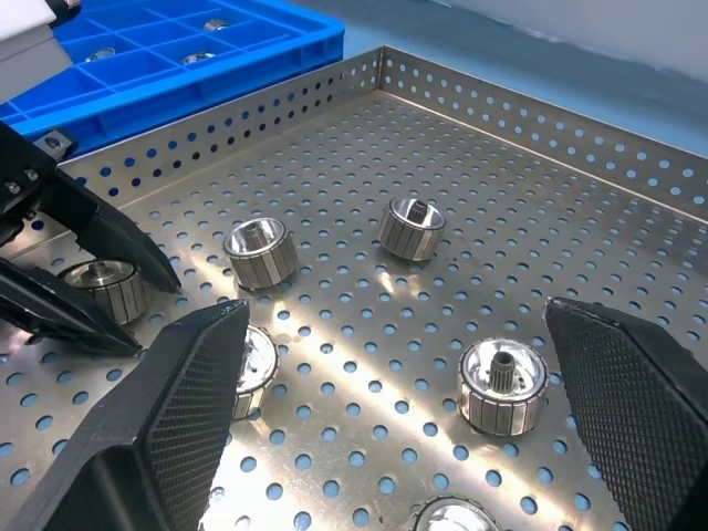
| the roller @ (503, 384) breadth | 1.5 inches. |
